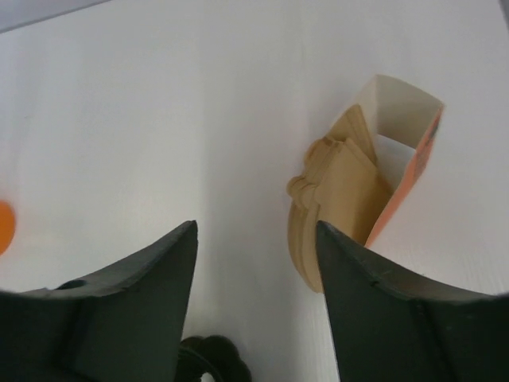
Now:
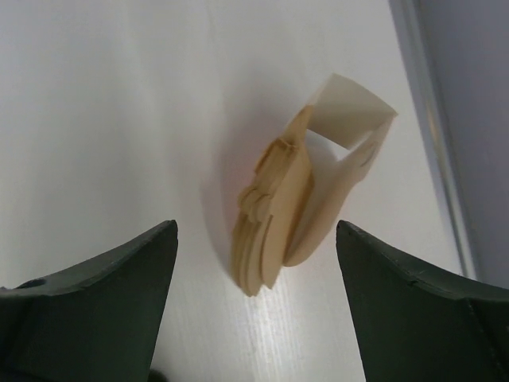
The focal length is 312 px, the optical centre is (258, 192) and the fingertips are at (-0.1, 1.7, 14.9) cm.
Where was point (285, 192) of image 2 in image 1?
[337, 185]
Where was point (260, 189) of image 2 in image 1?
[307, 178]
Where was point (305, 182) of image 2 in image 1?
[372, 182]
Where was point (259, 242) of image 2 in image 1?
[310, 229]
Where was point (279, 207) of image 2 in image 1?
[330, 198]
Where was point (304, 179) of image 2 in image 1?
[367, 178]
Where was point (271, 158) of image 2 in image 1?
[317, 152]
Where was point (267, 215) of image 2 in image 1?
[314, 203]
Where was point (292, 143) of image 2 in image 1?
[339, 140]
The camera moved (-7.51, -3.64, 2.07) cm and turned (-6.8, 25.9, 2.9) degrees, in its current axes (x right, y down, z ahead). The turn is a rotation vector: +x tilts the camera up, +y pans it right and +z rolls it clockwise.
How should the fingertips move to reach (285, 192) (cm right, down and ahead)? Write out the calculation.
In image 1: (337, 185)
Lens distortion: small
Corrected for the turn = (337, 185) rotated by (6.8, -25.9, -2.9) degrees = (192, 147)
Shift in x = 192 - 285 = -93 px
Pixels from centre = 192 - 258 = -66 px
Depth = (focal length * move right - pixels from centre * move ahead) / shift = (312 * (-7.51) - (-66) * 2.07) / (-93) = (-2343.12 - (-136.62)) / (-93) = -2206.5 / (-93) = 23.7 cm
Right of the camera = (x - centre x) * depth / focal length = (285 - 258) * 23.7 / 312 = 2.1 cm
Down from the camera = (y - centre y) * depth / focal length = (192 - 192) * 23.7 / 312 = 0.0 cm
From the fingertips = (right, down, depth) - fingertips = (2.1, 0.0, 23.7) - (-0.1, 1.7, 14.9) = (2.2, -1.7, 8.8) cm
If I closed now, would that point be between the fingertips? no
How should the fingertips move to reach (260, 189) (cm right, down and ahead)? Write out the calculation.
In image 1: (307, 178)
Lens distortion: small
Corrected for the turn = (307, 178) rotated by (6.8, -25.9, -2.9) degrees = (161, 140)
Shift in x = 161 - 260 = -99 px
Pixels from centre = 161 - 258 = -97 px
Depth = (focal length * move right - pixels from centre * move ahead) / shift = (312 * (-7.51) - (-97) * 2.07) / (-99) = (-2343.12 - (-200.79)) / (-99) = -2142.33 / (-99) = 21.6 cm
Right of the camera = (x - centre x) * depth / focal length = (260 - 258) * 21.6 / 312 = 0.1 cm
Down from the camera = (y - centre y) * depth / focal length = (189 - 192) * 21.6 / 312 = -0.2 cm
From the fingertips = (right, down, depth) - fingertips = (0.1, -0.2, 21.6) - (-0.1, 1.7, 14.9) = (0.2, -1.9, 6.7) cm
If I closed now, would that point be between the fingertips? no
